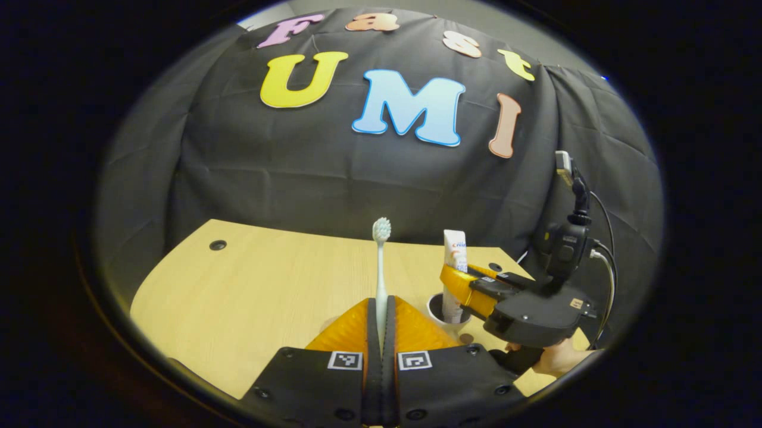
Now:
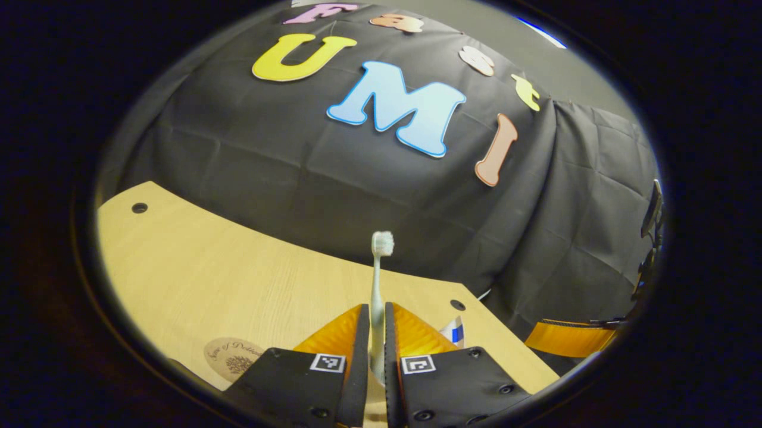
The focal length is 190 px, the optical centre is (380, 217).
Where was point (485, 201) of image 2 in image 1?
[505, 171]
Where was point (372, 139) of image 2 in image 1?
[397, 143]
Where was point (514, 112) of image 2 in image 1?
[511, 87]
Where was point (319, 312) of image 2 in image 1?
[394, 283]
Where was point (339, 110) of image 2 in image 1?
[362, 123]
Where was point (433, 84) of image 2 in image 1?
[433, 81]
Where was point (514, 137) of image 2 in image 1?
[518, 110]
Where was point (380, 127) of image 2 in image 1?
[400, 131]
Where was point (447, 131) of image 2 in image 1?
[457, 121]
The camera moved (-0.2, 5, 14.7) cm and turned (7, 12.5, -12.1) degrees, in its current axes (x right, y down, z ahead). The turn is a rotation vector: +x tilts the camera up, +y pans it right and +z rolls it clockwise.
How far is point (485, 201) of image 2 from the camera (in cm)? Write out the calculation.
In image 1: (505, 171)
Lens distortion: too large to triangulate
Estimated depth ≈ 66.8 cm
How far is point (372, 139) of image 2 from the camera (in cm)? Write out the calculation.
In image 1: (397, 143)
Lens distortion: too large to triangulate
Estimated depth ≈ 55.7 cm
